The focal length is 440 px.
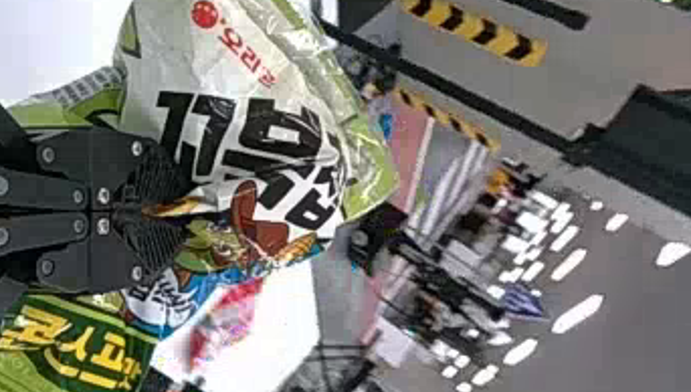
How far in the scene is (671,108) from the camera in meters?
1.426

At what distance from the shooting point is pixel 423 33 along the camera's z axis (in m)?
2.576

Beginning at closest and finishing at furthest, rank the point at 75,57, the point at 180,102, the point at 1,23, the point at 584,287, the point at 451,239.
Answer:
the point at 180,102, the point at 1,23, the point at 75,57, the point at 584,287, the point at 451,239

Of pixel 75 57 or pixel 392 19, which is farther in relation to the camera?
pixel 392 19

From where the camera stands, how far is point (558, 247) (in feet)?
27.852

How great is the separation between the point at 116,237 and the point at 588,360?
7046 mm

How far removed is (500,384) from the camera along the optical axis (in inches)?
301.84

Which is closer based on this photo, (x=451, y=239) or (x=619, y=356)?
(x=619, y=356)

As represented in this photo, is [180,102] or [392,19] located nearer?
[180,102]

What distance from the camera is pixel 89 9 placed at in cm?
38.3

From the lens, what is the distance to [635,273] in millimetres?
6451

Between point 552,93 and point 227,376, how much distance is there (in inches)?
82.19

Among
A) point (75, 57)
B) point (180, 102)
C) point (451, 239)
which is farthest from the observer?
point (451, 239)

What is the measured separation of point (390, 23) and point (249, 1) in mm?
2484

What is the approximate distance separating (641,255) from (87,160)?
7.887 metres

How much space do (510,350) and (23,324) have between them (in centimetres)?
874.0

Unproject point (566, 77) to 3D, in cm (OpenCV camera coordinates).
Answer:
(110.3, -59.0, 224.5)

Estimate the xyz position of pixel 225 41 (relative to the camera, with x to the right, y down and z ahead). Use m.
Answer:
(-0.057, -0.073, 0.207)

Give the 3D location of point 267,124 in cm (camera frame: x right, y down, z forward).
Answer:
(-3.9, -3.5, 21.7)

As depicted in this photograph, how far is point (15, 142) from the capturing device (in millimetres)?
147

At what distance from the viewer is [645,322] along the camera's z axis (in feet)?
17.192

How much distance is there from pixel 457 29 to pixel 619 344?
16.189ft

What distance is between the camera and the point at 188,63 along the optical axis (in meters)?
0.203
